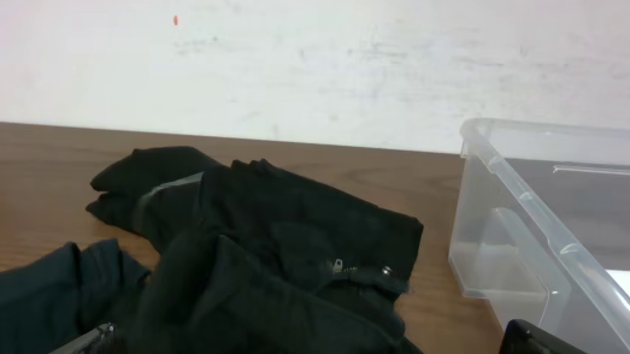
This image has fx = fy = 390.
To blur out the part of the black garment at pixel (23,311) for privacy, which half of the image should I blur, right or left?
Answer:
left
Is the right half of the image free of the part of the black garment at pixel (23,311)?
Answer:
yes
